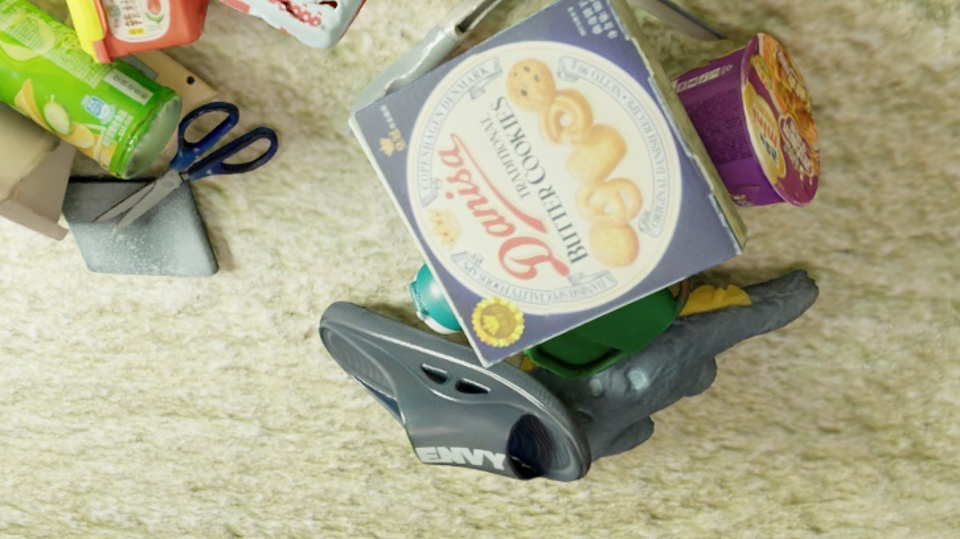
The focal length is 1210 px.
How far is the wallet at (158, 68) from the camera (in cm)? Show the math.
Edges: (72, 11), (204, 102)
Physical size parallel to the image plane ≈ 11.7 cm
Size in the image = √((204 − 72)² + (102 − 11)²) = 160 px
Depth = focal length × physical size / size in the image = 1210 × 11.7 / 160 = 88.5 cm
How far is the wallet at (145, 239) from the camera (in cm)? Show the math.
Edges: (65, 220), (205, 226)
Physical size parallel to the image plane ≈ 11.3 cm
Size in the image = √((205 − 65)² + (226 − 220)²) = 140 px
Depth = focal length × physical size / size in the image = 1210 × 11.3 / 140 = 97.7 cm
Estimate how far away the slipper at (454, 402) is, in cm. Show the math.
Edges: (325, 347), (588, 449)
Physical size parallel to the image plane ≈ 21.7 cm
Size in the image = √((588 − 325)² + (449 − 347)²) = 282 px
Depth = focal length × physical size / size in the image = 1210 × 21.7 / 282 = 93.1 cm
